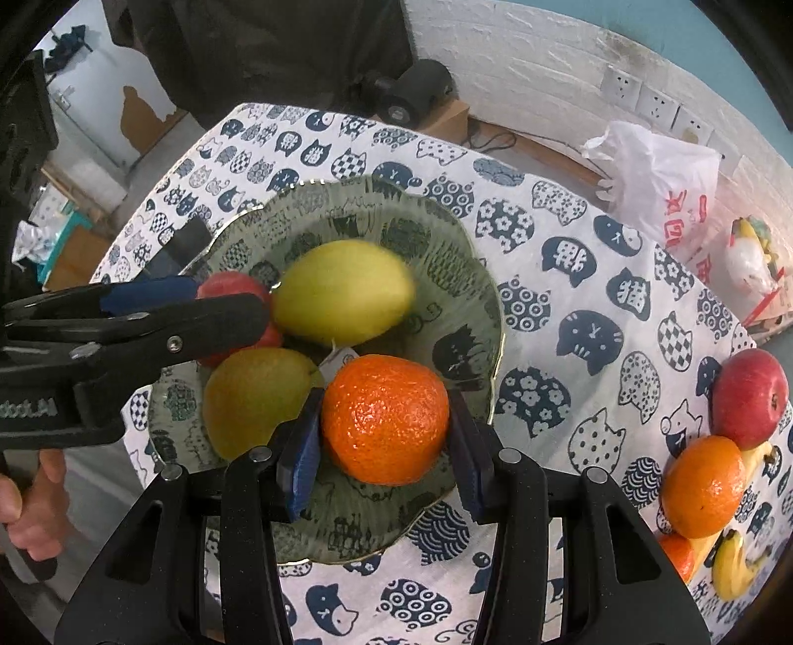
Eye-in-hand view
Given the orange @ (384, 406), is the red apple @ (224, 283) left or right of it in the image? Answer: Left.
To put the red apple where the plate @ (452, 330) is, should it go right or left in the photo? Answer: Right.
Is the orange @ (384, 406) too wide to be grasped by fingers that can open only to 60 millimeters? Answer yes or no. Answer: No.
